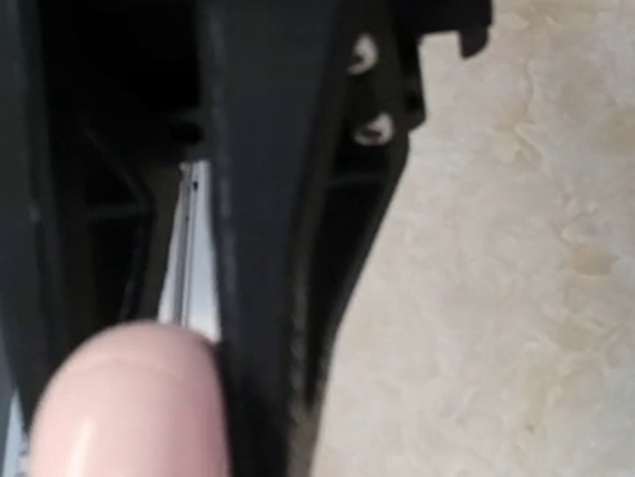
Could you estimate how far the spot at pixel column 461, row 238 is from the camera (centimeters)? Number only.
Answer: 42
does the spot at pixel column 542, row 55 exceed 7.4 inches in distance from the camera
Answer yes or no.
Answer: Yes
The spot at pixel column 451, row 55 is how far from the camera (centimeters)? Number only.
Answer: 46
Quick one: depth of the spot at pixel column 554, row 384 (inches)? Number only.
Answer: 15
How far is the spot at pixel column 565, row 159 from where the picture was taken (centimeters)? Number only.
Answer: 42
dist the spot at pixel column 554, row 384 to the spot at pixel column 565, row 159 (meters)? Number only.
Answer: 0.11
